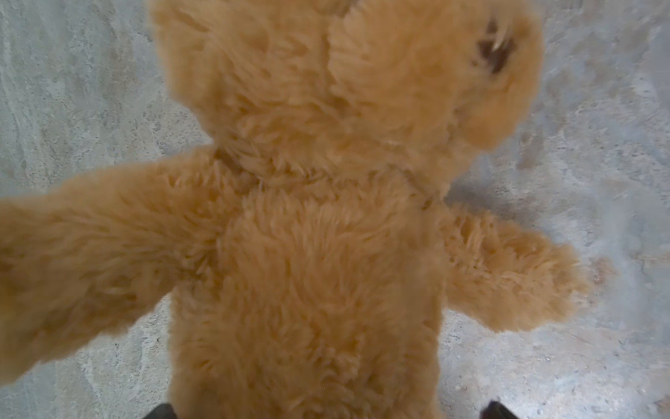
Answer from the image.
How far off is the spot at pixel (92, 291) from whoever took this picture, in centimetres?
~8.2 cm
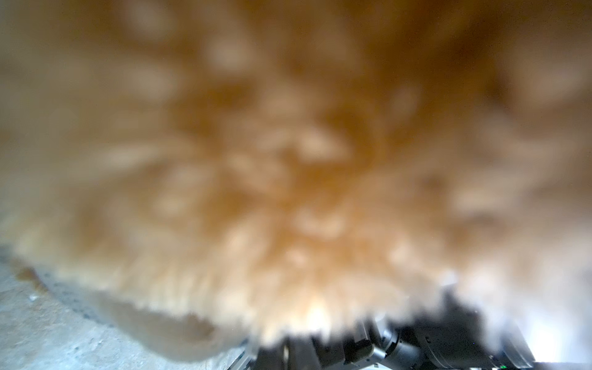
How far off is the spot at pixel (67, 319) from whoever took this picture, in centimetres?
~12.6 cm
